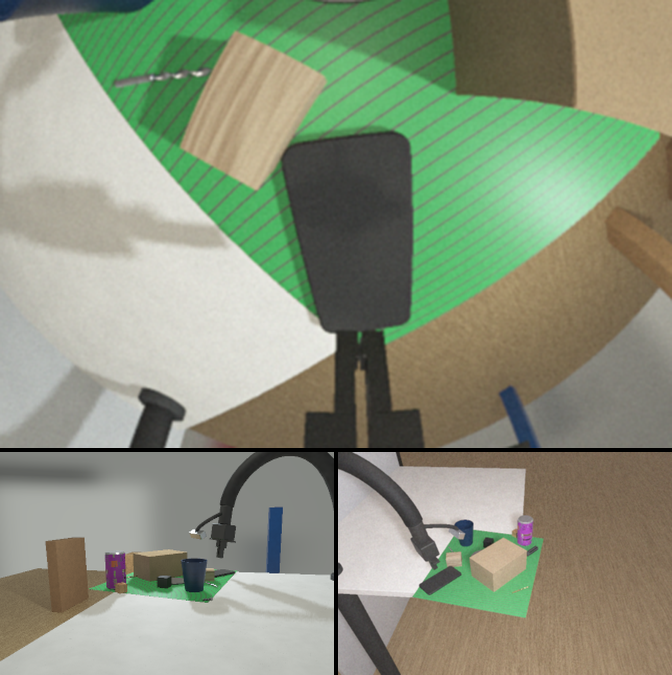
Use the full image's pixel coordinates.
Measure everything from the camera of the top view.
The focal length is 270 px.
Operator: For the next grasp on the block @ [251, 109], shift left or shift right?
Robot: Left, no doubt.
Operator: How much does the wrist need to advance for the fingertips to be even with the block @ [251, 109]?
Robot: Roughly 1.6in ahead of the tips.
